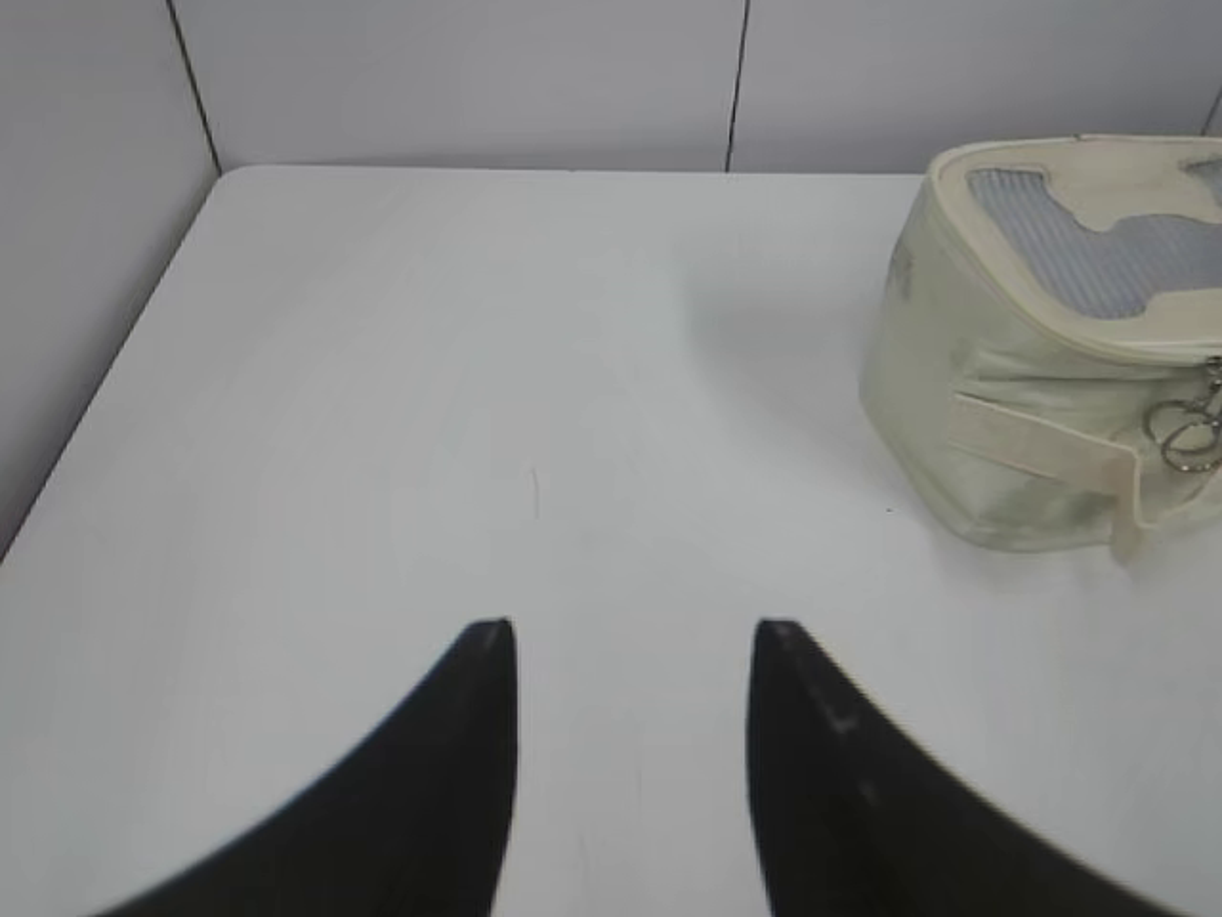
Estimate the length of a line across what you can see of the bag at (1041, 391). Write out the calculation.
Real size ≈ 19.9 cm
Edges: (1041, 140), (1041, 551)
Size in pixels = 551 − 140 = 411 px
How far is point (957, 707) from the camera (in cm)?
41.0
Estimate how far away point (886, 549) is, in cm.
47.2
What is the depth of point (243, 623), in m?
0.432
